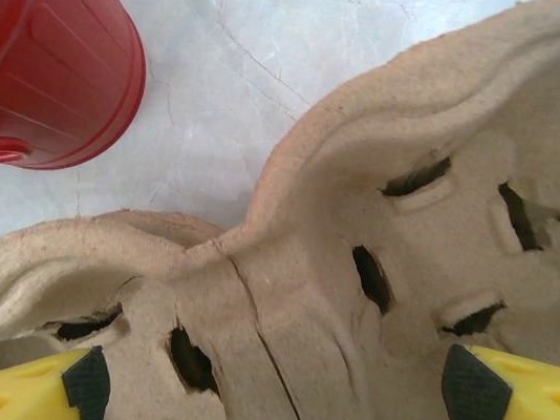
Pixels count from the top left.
Prompt: Now determine: the surface at x=44, y=313 or the surface at x=122, y=43, which is farther from the camera?
Response: the surface at x=122, y=43

Prompt: Now determine: the carrier seen at x=379, y=203 or the surface at x=24, y=176, which is farther from the camera?
Response: the surface at x=24, y=176

Prompt: Now determine: the surface at x=71, y=335 or the surface at x=46, y=243, which is farther from the camera?
Response: the surface at x=71, y=335

Prompt: Now determine: the surface at x=8, y=193 or the red cup seen at x=34, y=56, which is farther from the camera?
Response: the surface at x=8, y=193

Prompt: Need depth of the surface at x=103, y=361 from the camera.
Response: 0.092 m

Prompt: Please estimate how far the red cup seen at x=34, y=56 lies from the carrier seen at x=379, y=203.
Response: 0.099 m

